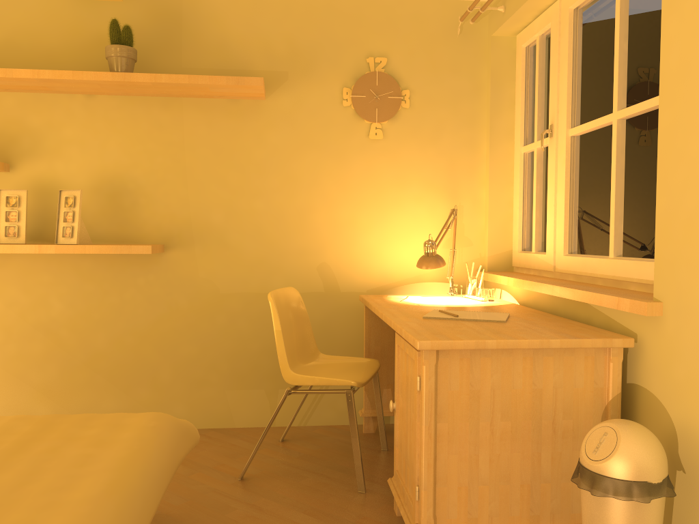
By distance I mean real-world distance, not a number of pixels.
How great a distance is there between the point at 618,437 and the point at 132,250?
7.21 feet

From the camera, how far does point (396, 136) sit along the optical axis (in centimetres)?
325

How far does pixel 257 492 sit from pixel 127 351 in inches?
46.1

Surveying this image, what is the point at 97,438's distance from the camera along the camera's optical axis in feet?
5.82

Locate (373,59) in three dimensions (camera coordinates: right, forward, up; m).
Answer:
(0.13, 3.21, 1.08)

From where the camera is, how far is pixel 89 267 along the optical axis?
3.11 meters

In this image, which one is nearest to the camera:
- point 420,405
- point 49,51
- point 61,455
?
point 61,455

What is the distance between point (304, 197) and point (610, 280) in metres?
1.58

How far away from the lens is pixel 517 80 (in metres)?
3.20

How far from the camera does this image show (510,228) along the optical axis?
10.8 ft

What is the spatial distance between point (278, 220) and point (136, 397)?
119cm

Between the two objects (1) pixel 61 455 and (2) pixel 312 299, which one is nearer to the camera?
(1) pixel 61 455

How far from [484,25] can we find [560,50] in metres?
0.71

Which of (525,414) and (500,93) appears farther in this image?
(500,93)

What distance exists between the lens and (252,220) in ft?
10.5

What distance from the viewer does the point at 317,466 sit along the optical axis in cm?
269

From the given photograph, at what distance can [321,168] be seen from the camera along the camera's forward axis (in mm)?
3216

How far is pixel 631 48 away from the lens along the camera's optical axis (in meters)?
2.19

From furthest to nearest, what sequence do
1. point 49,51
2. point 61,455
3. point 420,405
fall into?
point 49,51 → point 420,405 → point 61,455

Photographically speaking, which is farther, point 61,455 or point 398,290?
point 398,290

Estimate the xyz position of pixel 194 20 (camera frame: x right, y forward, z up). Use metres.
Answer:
(-0.80, 3.11, 1.24)

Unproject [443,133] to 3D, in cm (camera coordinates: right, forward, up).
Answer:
(51, 328, 70)

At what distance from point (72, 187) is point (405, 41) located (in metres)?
1.89
